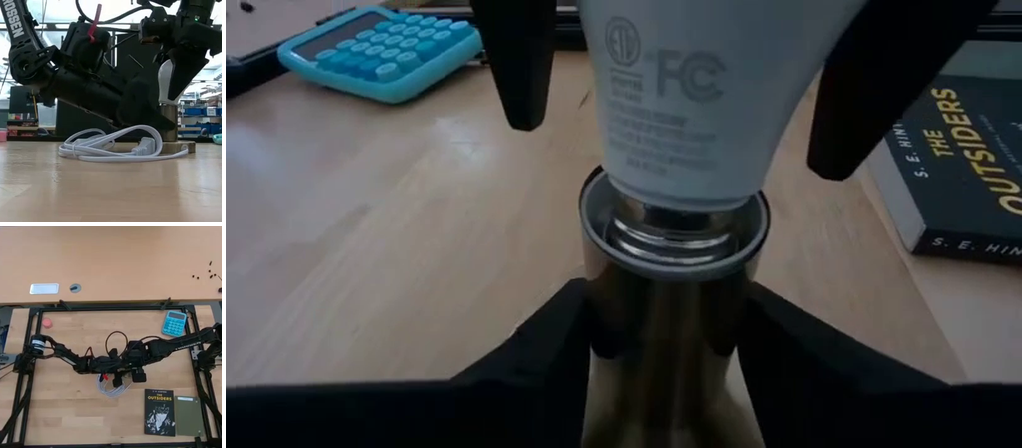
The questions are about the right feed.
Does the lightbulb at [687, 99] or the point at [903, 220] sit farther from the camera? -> The point at [903, 220], by depth.
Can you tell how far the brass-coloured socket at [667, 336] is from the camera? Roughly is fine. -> Maybe 9 cm.
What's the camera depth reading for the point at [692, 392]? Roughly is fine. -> Roughly 10 cm.
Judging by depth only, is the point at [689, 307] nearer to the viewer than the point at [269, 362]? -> yes
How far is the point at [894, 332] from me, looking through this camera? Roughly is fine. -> Looks like 15 cm.
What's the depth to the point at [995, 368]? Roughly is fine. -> It's about 14 cm away.
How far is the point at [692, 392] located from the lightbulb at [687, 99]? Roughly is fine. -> Roughly 7 cm in a straight line.
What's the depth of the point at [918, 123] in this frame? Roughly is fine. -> 23 cm.
